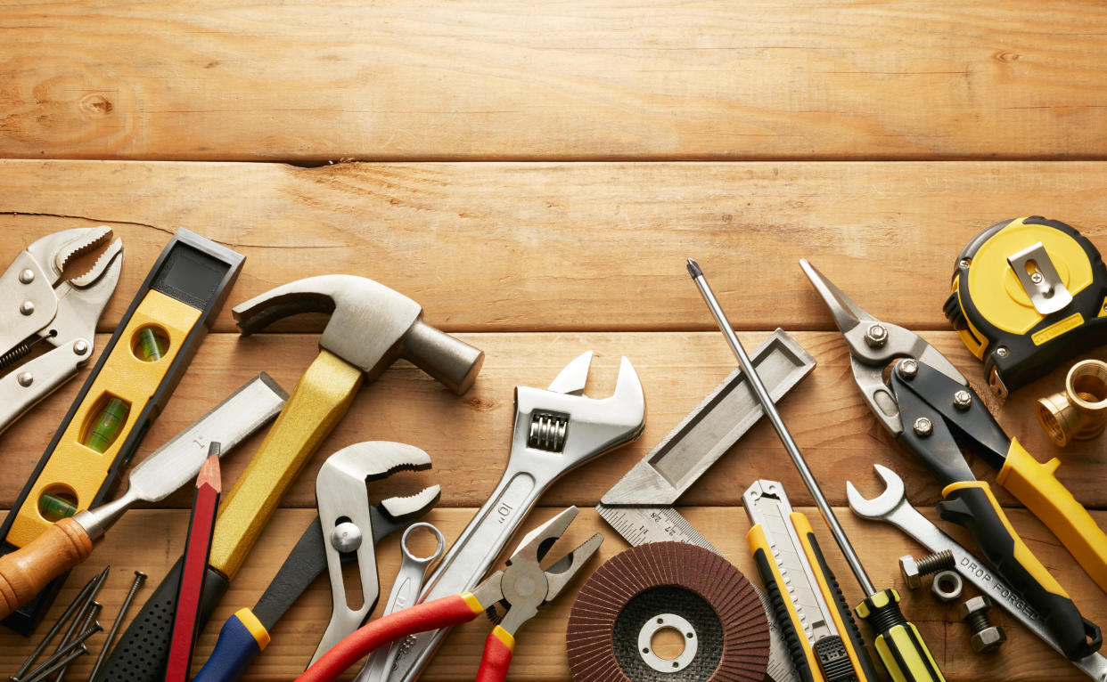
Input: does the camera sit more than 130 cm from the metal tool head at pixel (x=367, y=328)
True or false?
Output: false
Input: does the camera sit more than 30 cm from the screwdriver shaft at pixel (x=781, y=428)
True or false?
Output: true
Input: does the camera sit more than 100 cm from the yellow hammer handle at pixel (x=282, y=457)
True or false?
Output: false
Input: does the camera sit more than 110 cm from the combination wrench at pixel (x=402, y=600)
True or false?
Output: false
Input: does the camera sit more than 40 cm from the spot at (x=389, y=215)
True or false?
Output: true
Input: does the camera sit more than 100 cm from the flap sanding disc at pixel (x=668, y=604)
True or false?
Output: false
